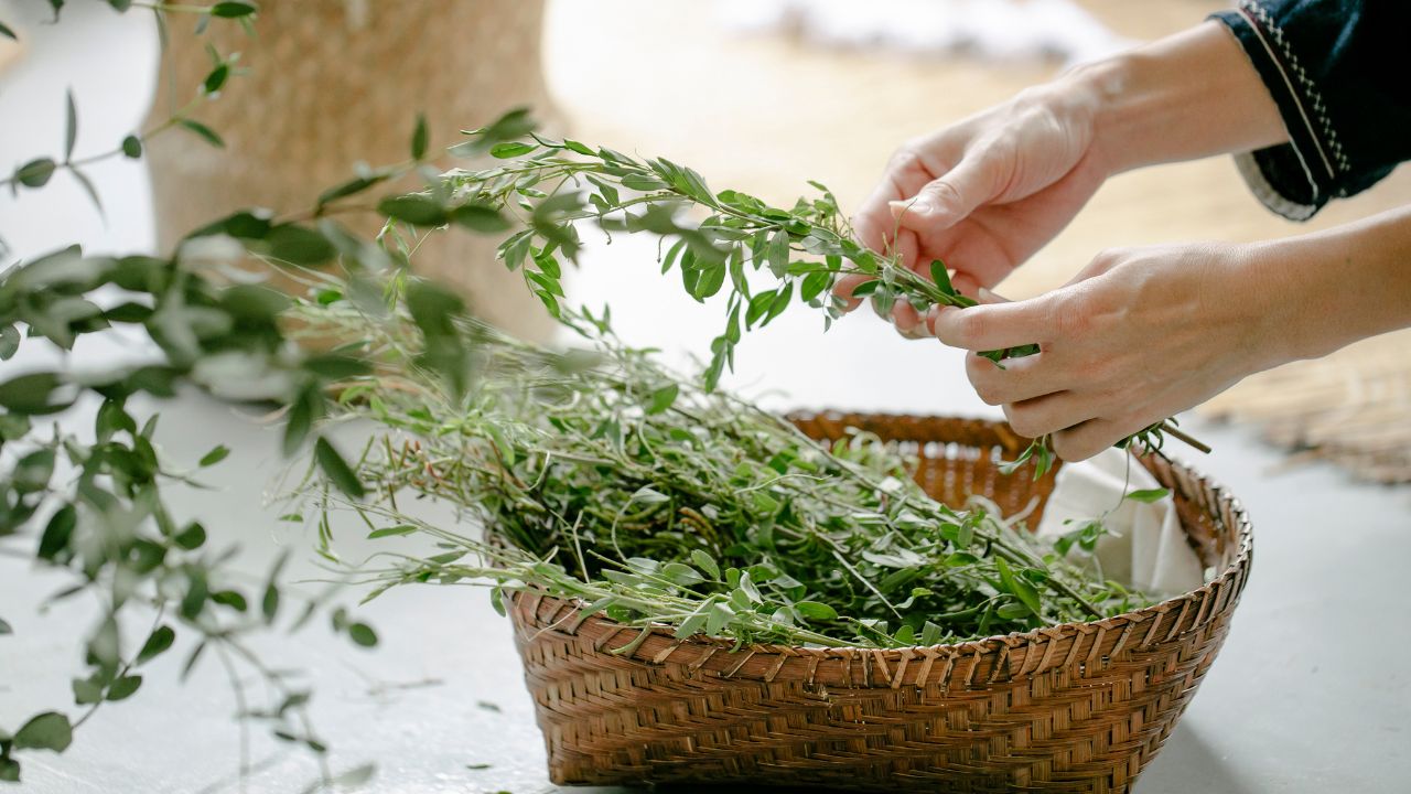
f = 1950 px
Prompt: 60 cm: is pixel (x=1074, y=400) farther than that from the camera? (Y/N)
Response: Y.

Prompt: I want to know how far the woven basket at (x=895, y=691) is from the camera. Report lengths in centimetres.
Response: 84.2

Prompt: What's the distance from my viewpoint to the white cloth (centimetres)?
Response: 106.6

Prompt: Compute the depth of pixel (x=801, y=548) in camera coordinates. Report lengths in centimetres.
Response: 97.1

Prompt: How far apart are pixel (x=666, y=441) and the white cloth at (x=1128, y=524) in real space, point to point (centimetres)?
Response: 25.9

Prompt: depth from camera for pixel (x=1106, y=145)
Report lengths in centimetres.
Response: 109.8

